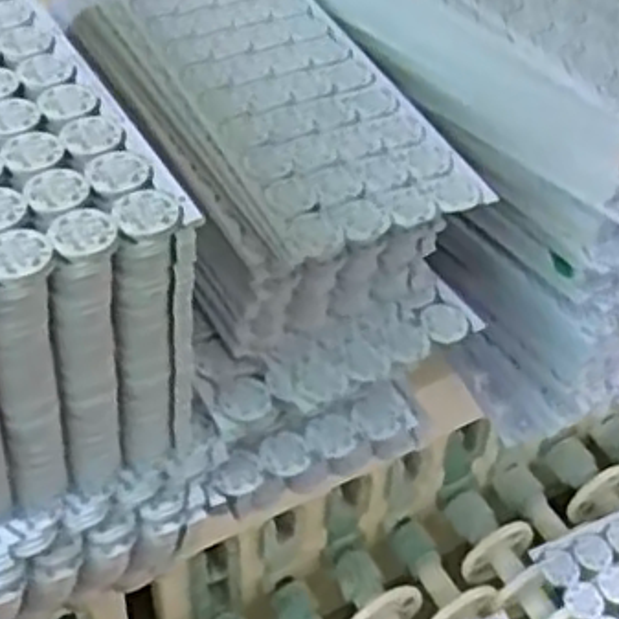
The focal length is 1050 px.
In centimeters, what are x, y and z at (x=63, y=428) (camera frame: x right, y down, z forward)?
(-7.8, 3.7, 33.6)

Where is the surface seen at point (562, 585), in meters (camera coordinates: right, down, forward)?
(0.122, 0.132, 0.524)

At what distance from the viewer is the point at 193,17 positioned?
0.451 metres

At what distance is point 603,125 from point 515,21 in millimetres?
67

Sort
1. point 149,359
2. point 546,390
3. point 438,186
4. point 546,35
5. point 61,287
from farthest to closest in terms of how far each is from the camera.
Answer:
point 546,390 → point 546,35 → point 438,186 → point 149,359 → point 61,287

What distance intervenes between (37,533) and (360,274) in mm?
143

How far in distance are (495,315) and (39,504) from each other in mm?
235

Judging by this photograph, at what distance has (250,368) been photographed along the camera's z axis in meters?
0.379

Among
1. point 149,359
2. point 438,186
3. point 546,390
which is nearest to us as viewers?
point 149,359

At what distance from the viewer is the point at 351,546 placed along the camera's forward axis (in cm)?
54.9

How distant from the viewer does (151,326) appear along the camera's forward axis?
312 mm

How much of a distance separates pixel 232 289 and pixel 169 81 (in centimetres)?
10.2

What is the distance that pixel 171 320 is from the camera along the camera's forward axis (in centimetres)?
31.5

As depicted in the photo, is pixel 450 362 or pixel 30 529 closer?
pixel 30 529

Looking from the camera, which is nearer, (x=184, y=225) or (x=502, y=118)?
(x=184, y=225)

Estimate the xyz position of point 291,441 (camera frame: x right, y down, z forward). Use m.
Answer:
(-0.007, 0.047, 0.383)

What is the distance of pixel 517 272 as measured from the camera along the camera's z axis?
0.461m

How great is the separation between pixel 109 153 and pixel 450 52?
0.601ft

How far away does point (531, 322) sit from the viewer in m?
0.471

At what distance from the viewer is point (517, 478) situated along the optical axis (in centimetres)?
58.5

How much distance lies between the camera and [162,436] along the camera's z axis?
354 millimetres

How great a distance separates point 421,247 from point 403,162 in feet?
0.109
